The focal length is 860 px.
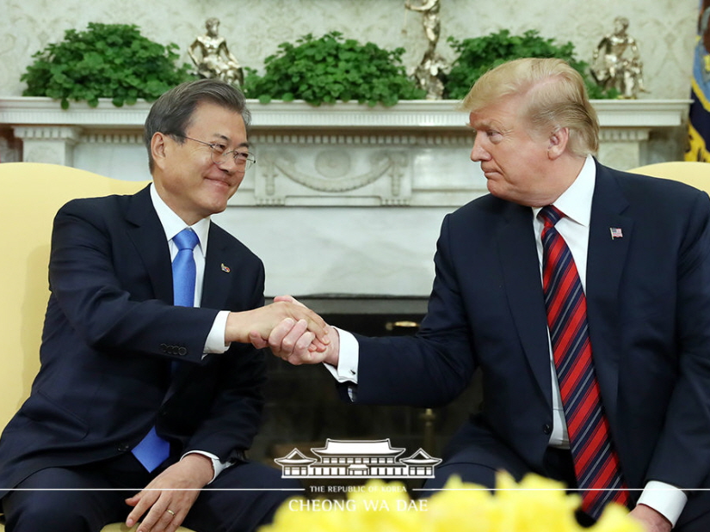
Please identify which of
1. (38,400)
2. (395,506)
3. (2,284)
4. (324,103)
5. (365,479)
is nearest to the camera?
(395,506)

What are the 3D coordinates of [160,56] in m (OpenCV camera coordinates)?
(-0.84, -0.91, 3.72)

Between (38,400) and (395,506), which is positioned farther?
(38,400)

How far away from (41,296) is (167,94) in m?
0.60

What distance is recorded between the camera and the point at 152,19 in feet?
13.2

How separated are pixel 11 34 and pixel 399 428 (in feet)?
8.33

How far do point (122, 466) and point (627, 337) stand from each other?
108 centimetres

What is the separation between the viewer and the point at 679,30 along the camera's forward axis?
4.05 m

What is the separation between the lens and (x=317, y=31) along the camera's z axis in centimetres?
406

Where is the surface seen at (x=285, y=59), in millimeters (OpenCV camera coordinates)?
(-300, -888, 3699)

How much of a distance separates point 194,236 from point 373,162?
2.04 meters

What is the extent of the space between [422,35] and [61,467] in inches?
115

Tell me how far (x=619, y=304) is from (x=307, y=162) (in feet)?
7.74

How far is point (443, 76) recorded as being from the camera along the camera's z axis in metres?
3.87

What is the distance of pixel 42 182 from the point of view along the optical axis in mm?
2262

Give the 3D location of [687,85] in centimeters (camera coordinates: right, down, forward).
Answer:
(158, -86, 407)

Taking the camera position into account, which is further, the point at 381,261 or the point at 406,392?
the point at 381,261

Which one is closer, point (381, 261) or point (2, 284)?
point (2, 284)

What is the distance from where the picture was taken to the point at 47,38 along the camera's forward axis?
4.00 m

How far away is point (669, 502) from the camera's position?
5.05ft

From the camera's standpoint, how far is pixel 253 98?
3.74 meters

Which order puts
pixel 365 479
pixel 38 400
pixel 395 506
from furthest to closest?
pixel 38 400 → pixel 365 479 → pixel 395 506

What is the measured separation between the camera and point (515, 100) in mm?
1851
